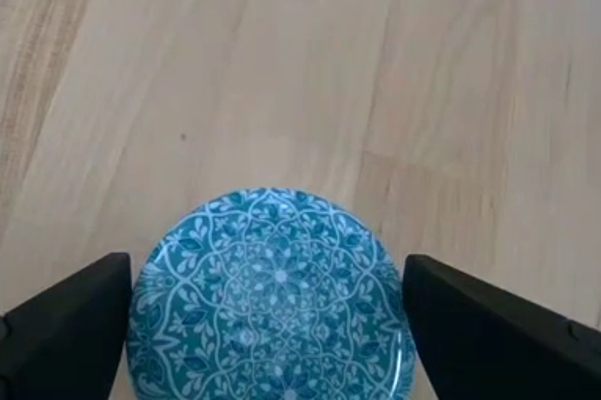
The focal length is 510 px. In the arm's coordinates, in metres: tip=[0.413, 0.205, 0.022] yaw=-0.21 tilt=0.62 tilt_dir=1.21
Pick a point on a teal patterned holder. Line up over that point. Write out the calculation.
Teal patterned holder: at (272, 325)
Spot straight below the gripper: (274, 276)
Error right in the image ≈ -0.002 m
Error up in the image ≈ -0.011 m
Image right, in the arm's axes = (cos(yaw), sin(yaw)) = (cos(-0.21), sin(-0.21)) = (0.978, -0.208)
Image up, in the arm's axes = (-sin(yaw), cos(yaw)) = (0.208, 0.978)
Move = error right * image right + error up * image up = -0.002 * (0.978, -0.208) + (-0.011) * (0.208, 0.978) = (-0.004, -0.010) m
Target = tip + move = (0.413, 0.205) + (-0.004, -0.010) = (0.409, 0.195) m
Length of the move = sqrt((-0.004)^2 + (-0.010)^2) = 0.011 m
Lined up before the move (within 0.02 m)? 0.011 < 0.02, so yes
